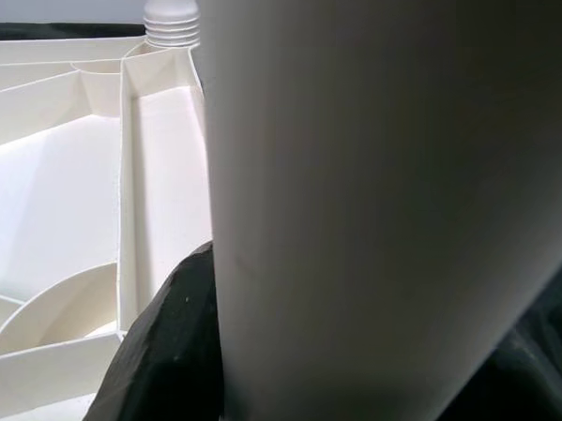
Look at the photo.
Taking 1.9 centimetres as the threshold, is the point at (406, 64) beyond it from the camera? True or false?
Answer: True
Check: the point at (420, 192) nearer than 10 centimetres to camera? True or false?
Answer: True
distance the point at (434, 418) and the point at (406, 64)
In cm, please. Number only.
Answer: 5.5
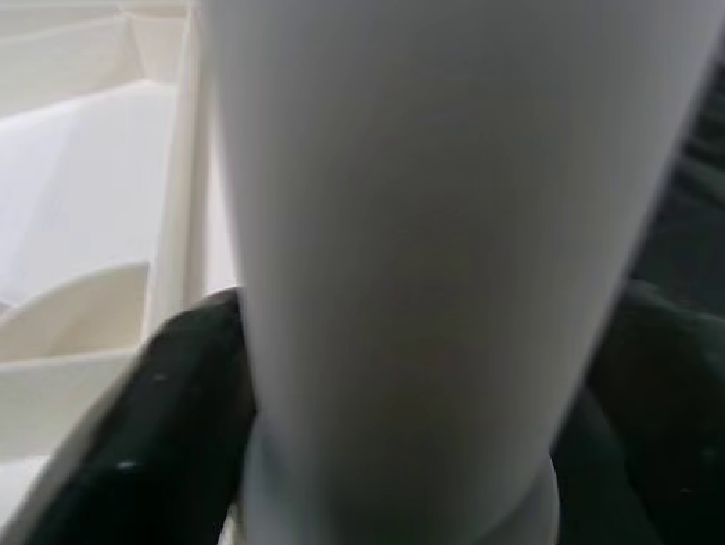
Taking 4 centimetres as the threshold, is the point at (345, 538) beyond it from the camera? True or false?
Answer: True
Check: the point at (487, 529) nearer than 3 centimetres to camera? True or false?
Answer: False
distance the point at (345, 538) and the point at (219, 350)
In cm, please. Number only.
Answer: 2.5
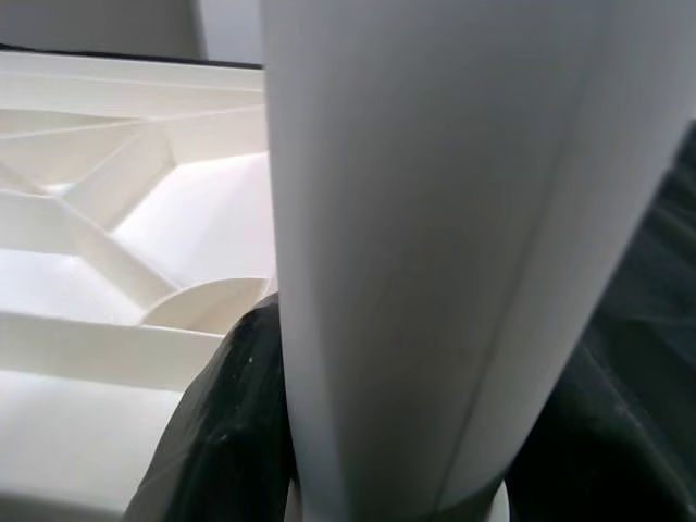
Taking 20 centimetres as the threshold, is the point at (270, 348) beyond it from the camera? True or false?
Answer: False
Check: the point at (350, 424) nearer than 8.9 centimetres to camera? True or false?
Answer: True
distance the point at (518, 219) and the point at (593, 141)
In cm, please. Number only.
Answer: 1.1
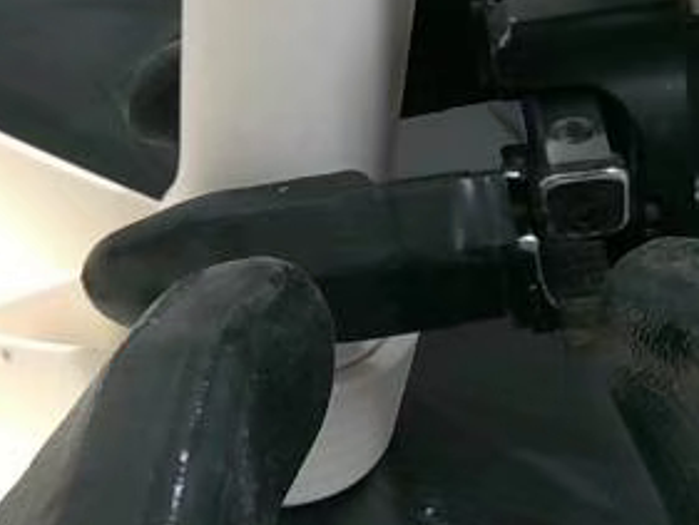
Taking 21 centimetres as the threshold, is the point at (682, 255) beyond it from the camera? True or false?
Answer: False
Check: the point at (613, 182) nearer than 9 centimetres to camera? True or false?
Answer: False
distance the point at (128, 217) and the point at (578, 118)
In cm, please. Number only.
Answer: 8.0
